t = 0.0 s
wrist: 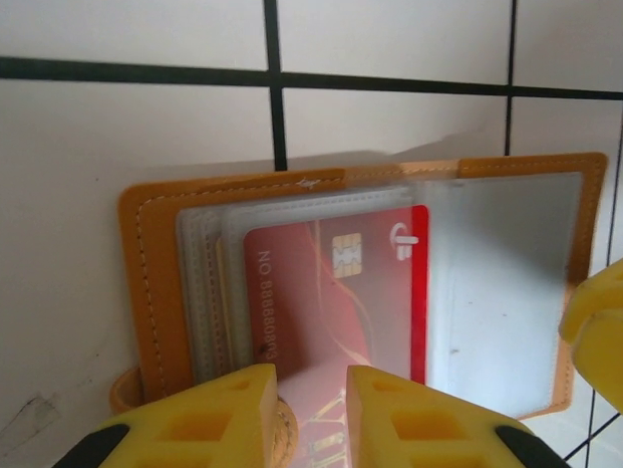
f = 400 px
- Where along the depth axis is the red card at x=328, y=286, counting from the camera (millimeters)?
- 100 mm
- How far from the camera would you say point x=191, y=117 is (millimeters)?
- 89 mm
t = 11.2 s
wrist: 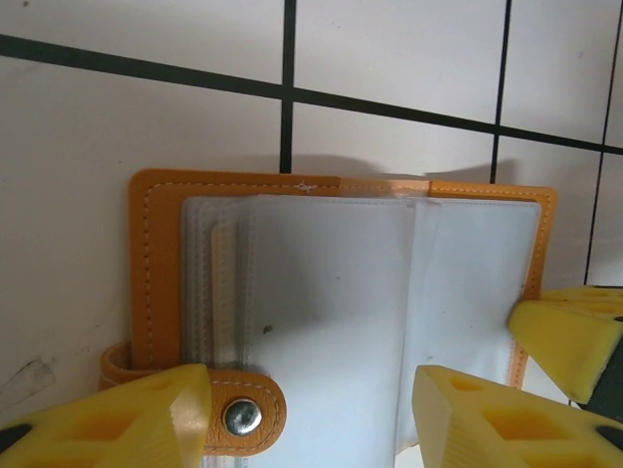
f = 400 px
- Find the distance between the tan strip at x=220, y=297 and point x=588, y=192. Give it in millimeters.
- 214 mm
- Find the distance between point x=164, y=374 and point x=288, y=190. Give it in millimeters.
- 54 mm
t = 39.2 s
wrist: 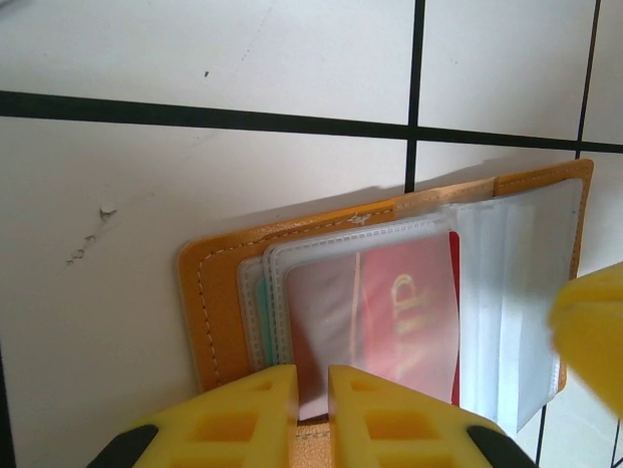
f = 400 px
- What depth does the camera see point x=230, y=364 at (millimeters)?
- 88 mm
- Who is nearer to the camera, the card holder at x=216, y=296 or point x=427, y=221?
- The card holder at x=216, y=296
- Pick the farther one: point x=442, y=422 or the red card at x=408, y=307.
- The red card at x=408, y=307
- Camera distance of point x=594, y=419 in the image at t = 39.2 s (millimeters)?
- 224 mm
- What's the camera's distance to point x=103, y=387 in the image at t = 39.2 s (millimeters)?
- 77 mm
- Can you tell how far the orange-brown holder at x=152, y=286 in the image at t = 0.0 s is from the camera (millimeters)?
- 85 mm
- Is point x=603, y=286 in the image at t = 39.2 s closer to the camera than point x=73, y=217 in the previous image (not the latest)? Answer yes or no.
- No
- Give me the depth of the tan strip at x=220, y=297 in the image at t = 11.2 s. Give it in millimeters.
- 96 mm
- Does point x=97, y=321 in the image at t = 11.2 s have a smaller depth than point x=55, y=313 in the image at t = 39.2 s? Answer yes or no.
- No
